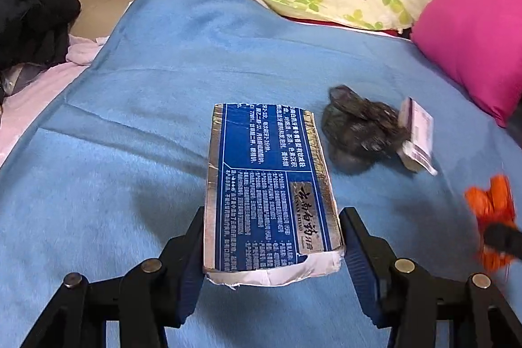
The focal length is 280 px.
- Does the flat blue-and-silver foil carton measure wider than 9 cm across?
[a] No [b] Yes
- [a] No
- Which sits in front relative to the camera, the flat blue-and-silver foil carton or the magenta cushion?
[a] the flat blue-and-silver foil carton [b] the magenta cushion
- [a] the flat blue-and-silver foil carton
